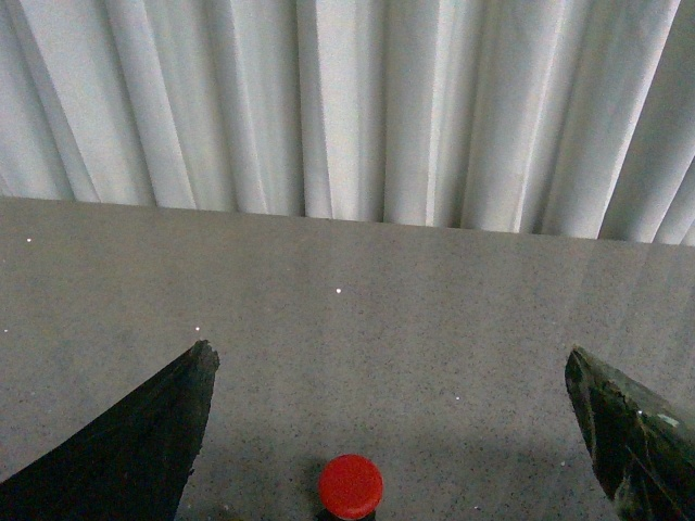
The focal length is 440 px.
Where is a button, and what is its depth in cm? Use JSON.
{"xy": [351, 486], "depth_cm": 24.8}
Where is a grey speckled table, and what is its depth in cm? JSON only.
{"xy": [455, 292], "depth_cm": 55.0}
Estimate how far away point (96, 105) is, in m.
0.66
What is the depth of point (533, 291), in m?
0.55
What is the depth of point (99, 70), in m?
0.64
